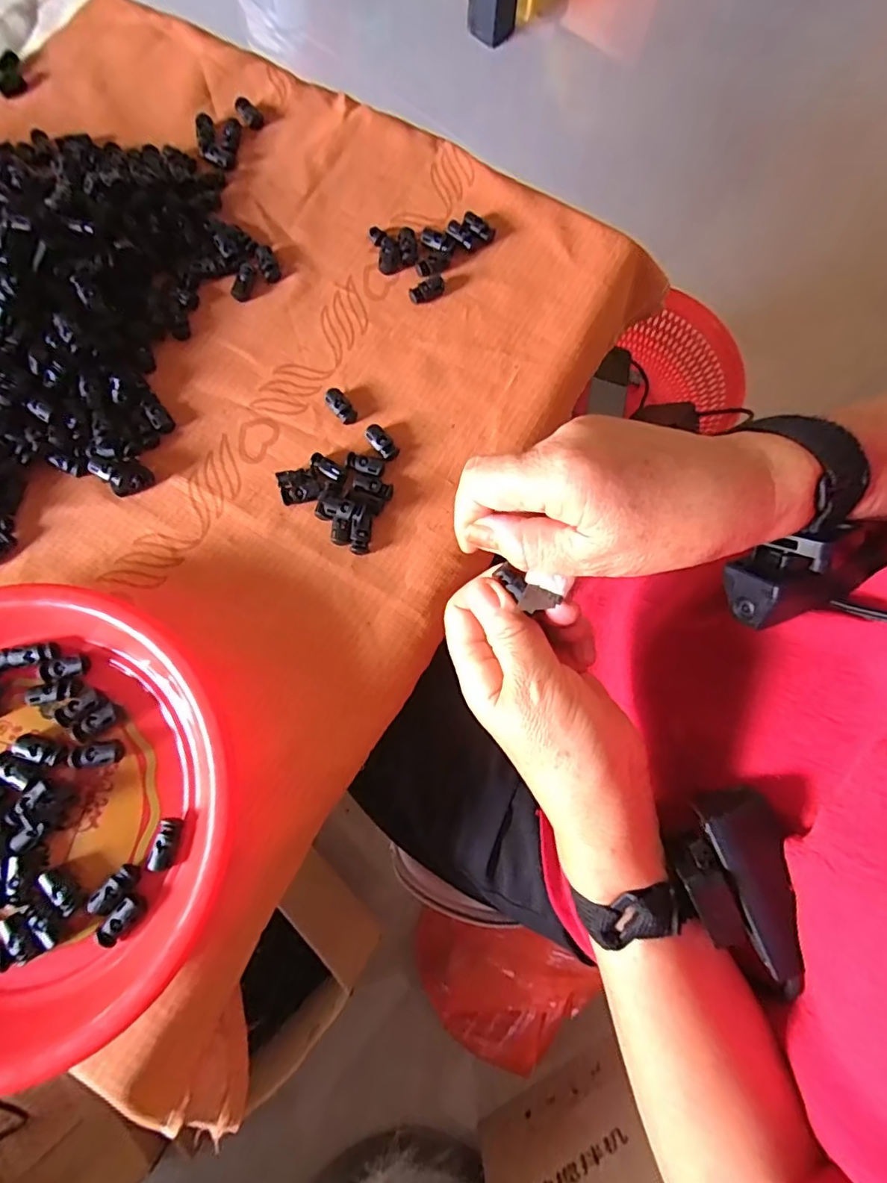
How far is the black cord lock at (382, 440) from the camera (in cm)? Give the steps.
Endpoints: (368, 426), (394, 459)
Real span ~ 3.0 cm
Span in pixels = sqrt((394 - 368)**2 + (459 - 426)**2) = 42 px
Focal length ~ 530 px
Distance from the camera = focal length * real span / span in pixels = 530 * 3.0 / 42 = 37.9 cm
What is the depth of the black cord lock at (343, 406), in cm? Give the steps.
Endpoints: (328, 389), (354, 423)
Real span ~ 3.1 cm
Span in pixels = sqrt((354 - 328)**2 + (423 - 389)**2) = 43 px
Distance from the camera = focal length * real span / span in pixels = 530 * 3.1 / 43 = 38.2 cm
